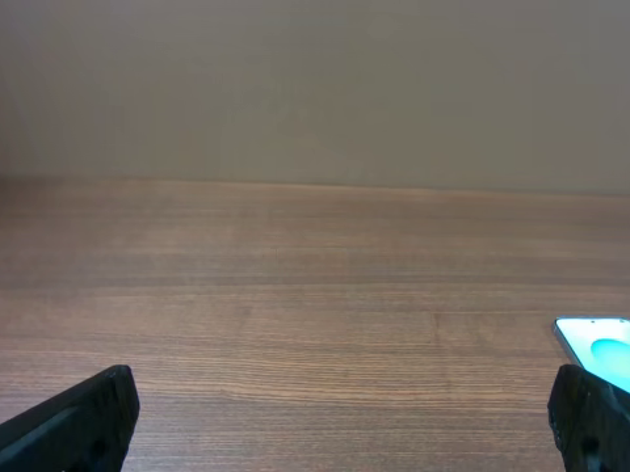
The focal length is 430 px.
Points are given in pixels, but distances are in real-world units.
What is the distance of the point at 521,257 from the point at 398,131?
248 mm

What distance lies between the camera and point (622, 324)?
35.1 centimetres

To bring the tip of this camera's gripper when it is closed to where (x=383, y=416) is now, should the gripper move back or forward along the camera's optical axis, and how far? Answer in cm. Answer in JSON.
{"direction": "forward", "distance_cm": 19.7}

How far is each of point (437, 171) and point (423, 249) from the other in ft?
0.629

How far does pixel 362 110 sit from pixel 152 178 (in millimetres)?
336

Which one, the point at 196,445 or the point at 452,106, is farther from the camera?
the point at 452,106

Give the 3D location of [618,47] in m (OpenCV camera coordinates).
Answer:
(0.393, -0.244, 0.517)

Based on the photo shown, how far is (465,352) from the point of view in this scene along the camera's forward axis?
34.3 centimetres

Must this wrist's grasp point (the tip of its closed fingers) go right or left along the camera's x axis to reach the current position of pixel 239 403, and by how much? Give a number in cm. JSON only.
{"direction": "left", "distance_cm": 6.0}

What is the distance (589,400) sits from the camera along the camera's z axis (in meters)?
0.077

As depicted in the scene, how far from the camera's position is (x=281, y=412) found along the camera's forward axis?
0.978 ft

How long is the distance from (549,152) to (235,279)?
480 mm

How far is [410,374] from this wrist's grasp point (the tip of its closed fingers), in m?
0.250

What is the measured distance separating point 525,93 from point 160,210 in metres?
0.515

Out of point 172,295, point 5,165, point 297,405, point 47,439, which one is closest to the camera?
point 47,439

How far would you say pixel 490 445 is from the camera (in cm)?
26.9

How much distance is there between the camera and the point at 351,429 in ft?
0.930

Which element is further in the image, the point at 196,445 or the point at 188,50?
the point at 188,50

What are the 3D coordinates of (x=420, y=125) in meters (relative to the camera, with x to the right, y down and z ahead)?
(0.150, -0.157, 0.593)

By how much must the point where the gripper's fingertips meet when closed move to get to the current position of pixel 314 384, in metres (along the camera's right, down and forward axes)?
(-0.006, 0.077, 0.223)

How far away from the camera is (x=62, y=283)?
0.438 metres

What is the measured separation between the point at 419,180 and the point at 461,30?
20.9cm

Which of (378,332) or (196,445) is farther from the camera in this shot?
(378,332)

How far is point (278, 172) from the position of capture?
0.648 metres

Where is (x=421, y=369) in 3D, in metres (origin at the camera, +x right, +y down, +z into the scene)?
(0.084, 0.104, 0.327)

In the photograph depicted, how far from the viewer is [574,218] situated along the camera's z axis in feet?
1.793

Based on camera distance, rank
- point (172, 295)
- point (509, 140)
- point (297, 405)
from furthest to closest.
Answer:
point (509, 140) → point (172, 295) → point (297, 405)
